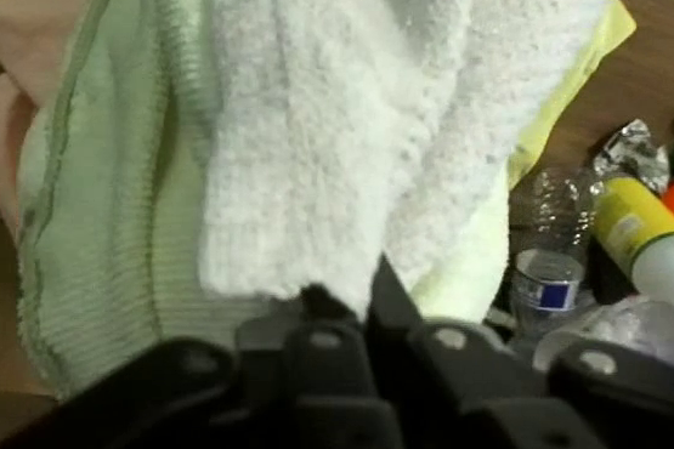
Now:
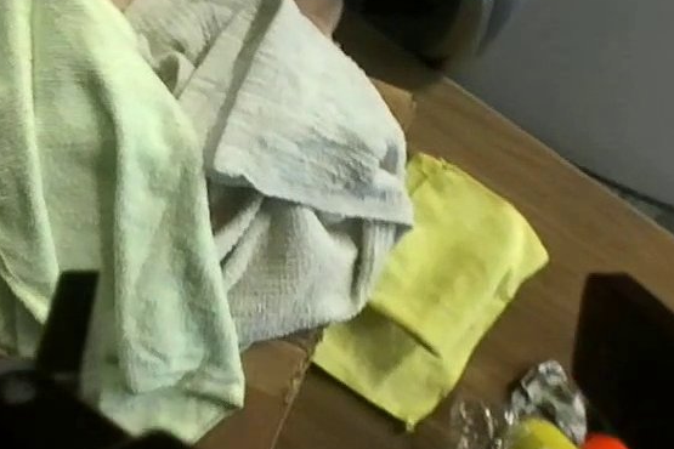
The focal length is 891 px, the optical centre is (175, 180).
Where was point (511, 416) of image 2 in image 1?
[597, 187]
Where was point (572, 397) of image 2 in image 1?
[655, 151]
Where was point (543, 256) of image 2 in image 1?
[630, 26]
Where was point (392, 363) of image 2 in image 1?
hidden
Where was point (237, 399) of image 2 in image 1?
hidden
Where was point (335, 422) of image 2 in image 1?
hidden
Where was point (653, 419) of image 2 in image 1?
on the gripper
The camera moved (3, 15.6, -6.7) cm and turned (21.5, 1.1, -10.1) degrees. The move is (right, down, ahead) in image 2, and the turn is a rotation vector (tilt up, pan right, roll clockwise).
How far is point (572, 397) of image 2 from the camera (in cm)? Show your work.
Same point in image 1: (655, 151)
Lens distortion: small
Without the rotation = (655, 151) rotated by (-21.5, -1.1, 10.1) degrees = (637, 587)
Parallax in y = 587 - 397 = 190 px
Pixels from centre = 587 - 180 = 407 px
Depth = (focal length * move down - pixels from centre * move ahead) / parallax = (891 * 15.6 - 407 * (-6.7)) / 190 = (13899.6 - (-2726.9)) / 190 = 16626.5 / 190 = 87.5 cm
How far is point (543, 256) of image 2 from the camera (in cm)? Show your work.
Same point in image 1: (630, 26)
Lens distortion: small
Without the rotation = (630, 26) rotated by (-21.5, -1.1, 10.1) degrees = (609, 445)
Parallax in y = 445 - 256 = 189 px
Pixels from centre = 445 - 180 = 265 px
Depth = (focal length * move down - pixels from centre * move ahead) / parallax = (891 * 15.6 - 265 * (-6.7)) / 189 = (13899.6 - (-1775.5)) / 189 = 15675.1 / 189 = 82.9 cm
